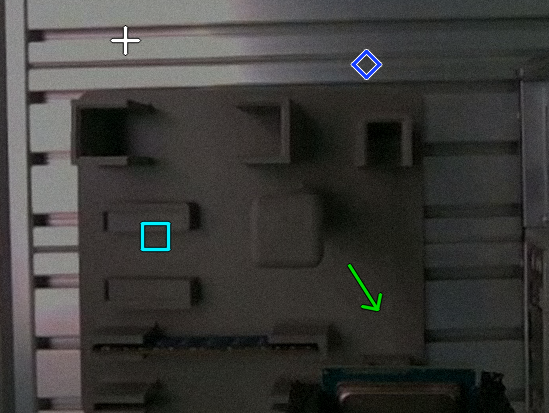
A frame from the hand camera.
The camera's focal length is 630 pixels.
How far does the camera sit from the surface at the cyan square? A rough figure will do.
41 centimetres
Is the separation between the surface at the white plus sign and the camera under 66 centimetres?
Yep
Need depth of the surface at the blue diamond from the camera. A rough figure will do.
39 centimetres
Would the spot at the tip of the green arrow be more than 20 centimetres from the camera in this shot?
Yep
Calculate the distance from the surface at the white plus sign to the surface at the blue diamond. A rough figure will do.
16 centimetres
